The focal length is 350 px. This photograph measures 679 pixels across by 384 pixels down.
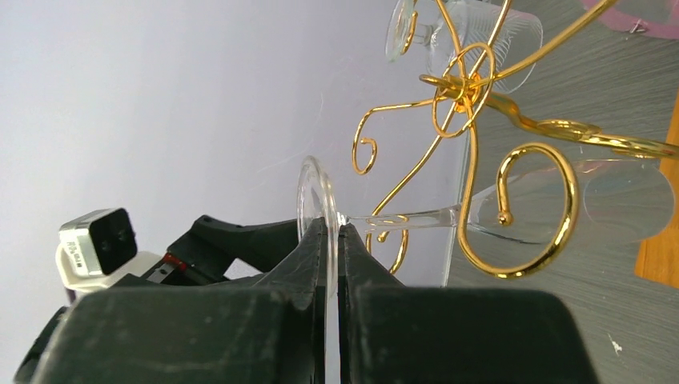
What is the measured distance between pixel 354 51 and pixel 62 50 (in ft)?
1.646

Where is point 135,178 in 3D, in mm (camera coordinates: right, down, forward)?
(-350, -26, 584)

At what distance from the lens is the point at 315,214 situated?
153 millimetres

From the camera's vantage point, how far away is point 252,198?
25.59 inches

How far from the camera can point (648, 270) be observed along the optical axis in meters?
0.352

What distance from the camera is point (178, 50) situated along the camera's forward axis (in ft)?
1.975

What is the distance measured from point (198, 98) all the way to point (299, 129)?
0.188 meters

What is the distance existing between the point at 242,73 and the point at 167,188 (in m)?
0.248

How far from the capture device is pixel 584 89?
47.6 centimetres

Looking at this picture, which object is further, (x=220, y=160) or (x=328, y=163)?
(x=328, y=163)

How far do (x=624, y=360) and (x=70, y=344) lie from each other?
20.09 inches

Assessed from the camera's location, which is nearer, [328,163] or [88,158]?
[88,158]

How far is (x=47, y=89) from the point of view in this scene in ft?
1.773

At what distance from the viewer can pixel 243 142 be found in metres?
0.643

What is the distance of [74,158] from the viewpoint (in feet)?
1.818

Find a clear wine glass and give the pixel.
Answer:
(560,200)

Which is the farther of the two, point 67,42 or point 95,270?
point 67,42

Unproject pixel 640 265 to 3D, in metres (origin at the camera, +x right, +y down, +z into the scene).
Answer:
(0.314, 0.076, 0.359)
